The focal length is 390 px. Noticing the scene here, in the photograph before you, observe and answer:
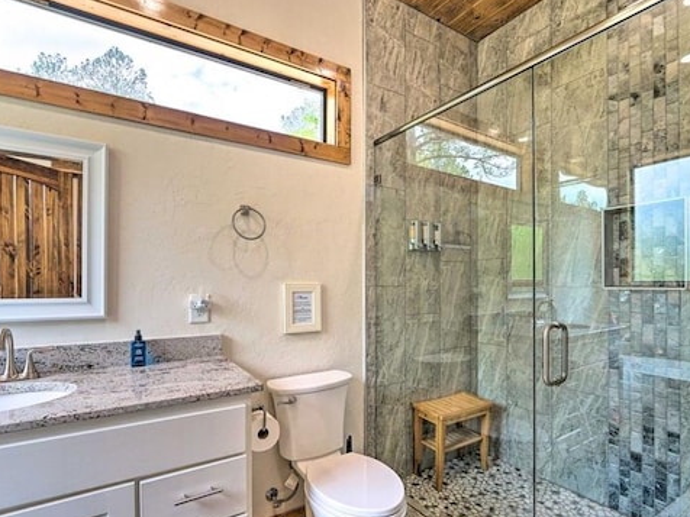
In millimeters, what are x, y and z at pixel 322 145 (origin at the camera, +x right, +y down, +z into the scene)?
(-114, -589, 2099)

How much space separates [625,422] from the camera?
75.7 inches

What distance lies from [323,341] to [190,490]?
0.99m

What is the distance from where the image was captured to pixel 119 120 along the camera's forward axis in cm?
163

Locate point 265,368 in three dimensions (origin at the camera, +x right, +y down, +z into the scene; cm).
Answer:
(-38, 54, 188)

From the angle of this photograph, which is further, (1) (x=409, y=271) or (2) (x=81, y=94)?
(1) (x=409, y=271)

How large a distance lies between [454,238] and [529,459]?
1.39m

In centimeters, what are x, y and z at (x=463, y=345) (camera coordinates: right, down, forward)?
(77, 57, 250)

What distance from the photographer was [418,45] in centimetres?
249

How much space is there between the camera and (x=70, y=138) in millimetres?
1528

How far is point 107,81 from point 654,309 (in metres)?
2.69

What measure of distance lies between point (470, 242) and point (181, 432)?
1.95 metres

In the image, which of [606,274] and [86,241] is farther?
[606,274]

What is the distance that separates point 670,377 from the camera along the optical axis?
1803mm

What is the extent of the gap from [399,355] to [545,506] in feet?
3.54

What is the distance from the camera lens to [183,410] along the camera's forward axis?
121cm

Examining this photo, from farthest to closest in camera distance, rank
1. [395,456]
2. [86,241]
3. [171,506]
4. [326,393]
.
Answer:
[395,456], [326,393], [86,241], [171,506]

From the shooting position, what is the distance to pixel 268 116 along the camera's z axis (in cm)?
203

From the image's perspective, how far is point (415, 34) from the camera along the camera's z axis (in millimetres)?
2481

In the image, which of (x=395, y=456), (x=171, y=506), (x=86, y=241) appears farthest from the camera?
(x=395, y=456)

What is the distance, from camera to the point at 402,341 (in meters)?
2.33

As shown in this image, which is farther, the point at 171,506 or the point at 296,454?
the point at 296,454

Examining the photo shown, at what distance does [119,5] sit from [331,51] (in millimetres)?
981
